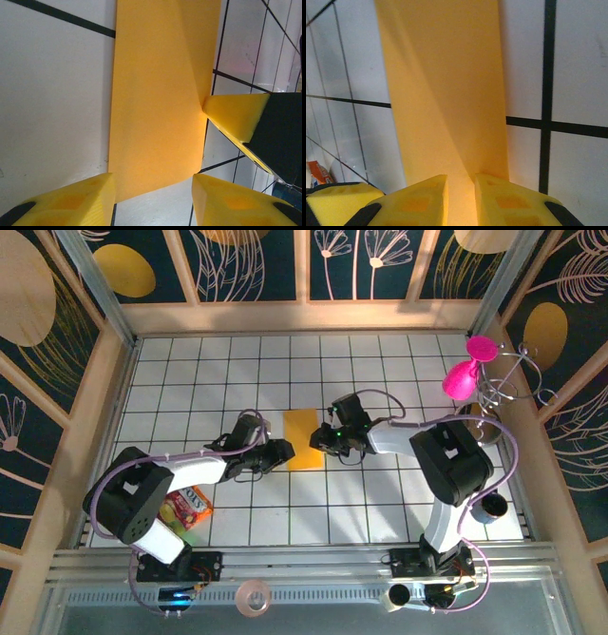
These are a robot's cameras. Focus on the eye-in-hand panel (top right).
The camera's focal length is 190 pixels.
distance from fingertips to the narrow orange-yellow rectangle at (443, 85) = 2.1 in
